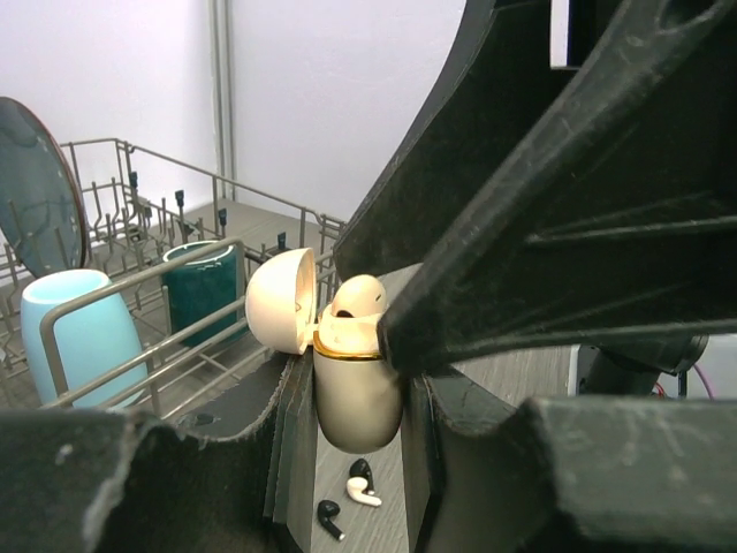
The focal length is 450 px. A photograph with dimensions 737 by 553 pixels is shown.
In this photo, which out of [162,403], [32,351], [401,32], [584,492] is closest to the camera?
[584,492]

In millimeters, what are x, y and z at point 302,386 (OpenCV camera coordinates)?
(-14, 22, 94)

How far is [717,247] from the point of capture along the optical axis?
90 mm

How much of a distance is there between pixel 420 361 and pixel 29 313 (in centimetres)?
34.9

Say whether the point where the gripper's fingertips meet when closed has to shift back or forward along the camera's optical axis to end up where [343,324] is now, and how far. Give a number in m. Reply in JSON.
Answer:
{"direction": "back", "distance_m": 0.038}

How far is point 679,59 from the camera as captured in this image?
0.068 meters

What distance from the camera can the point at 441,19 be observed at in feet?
2.227

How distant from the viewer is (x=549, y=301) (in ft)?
0.299

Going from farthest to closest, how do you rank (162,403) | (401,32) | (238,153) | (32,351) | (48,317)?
1. (238,153)
2. (401,32)
3. (162,403)
4. (32,351)
5. (48,317)

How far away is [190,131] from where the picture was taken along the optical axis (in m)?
0.851

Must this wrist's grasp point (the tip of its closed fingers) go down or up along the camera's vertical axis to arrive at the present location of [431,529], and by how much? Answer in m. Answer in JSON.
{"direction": "down", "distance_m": 0.023}

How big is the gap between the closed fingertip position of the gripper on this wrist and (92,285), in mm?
298

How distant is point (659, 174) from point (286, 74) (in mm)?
848

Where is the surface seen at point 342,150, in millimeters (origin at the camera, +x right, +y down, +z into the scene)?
(-50, -237, 833)

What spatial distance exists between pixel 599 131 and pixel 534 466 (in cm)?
6.2

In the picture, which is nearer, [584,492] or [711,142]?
[584,492]

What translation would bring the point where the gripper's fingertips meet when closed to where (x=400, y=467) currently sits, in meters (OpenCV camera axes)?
(0.030, 0.149, 0.251)

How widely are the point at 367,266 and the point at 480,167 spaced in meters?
0.046

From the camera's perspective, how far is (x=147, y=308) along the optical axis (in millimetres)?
538

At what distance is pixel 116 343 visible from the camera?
355mm

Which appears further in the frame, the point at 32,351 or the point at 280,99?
the point at 280,99

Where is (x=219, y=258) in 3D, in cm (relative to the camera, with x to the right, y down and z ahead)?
(-14.5, -1.9, 43.5)

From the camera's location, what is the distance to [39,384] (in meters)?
0.345

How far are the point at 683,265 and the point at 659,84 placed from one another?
0.129 ft

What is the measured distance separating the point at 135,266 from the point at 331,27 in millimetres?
500

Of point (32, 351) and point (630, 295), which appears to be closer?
point (630, 295)

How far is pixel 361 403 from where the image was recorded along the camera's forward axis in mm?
107
